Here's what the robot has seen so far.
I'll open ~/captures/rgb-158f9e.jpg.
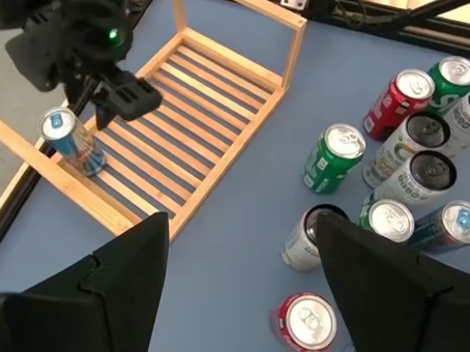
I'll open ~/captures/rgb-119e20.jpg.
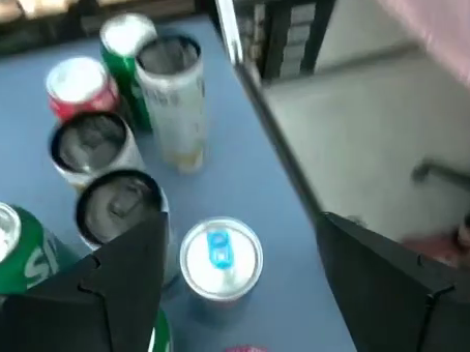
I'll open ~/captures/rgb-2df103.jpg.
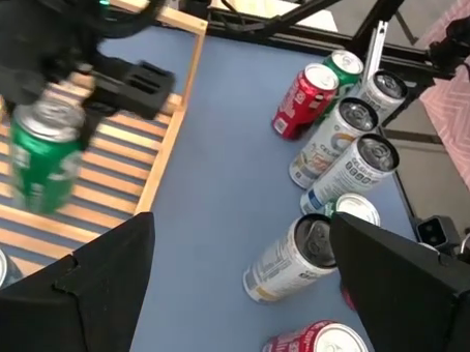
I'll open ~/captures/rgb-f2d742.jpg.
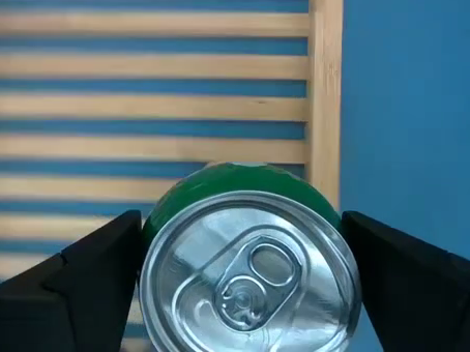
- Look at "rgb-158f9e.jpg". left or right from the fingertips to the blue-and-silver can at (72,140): left
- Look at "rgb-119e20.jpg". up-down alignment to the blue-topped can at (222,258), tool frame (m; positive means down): +0.07
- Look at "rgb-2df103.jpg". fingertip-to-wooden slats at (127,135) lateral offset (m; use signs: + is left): +0.14
